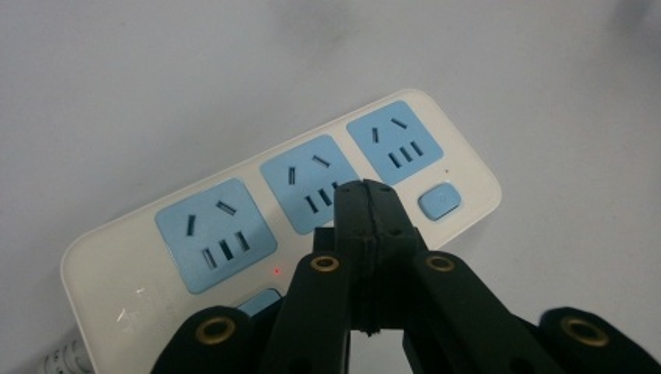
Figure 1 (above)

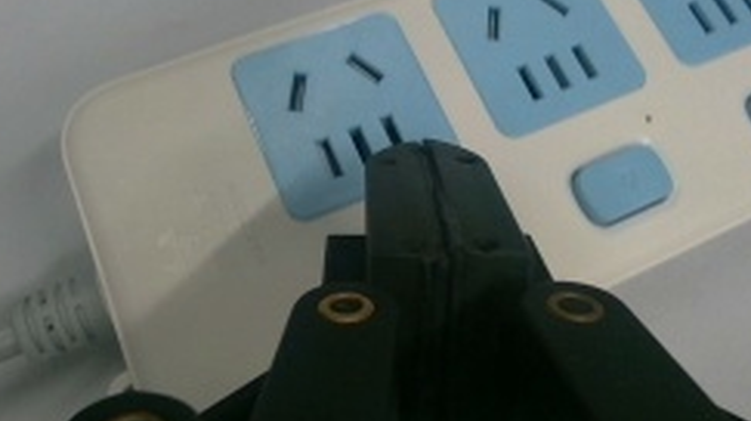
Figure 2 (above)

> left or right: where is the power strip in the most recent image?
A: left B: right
B: right
